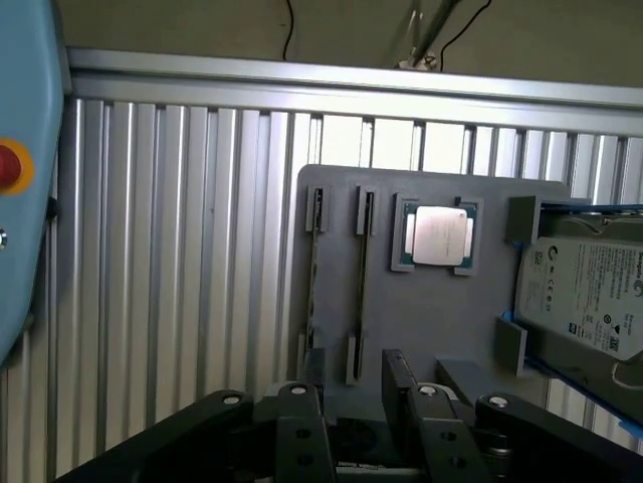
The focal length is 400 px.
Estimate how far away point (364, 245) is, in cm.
29.1
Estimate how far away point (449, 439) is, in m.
0.083
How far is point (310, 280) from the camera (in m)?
0.305
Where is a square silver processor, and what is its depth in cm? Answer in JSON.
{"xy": [440, 225], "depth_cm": 28.7}
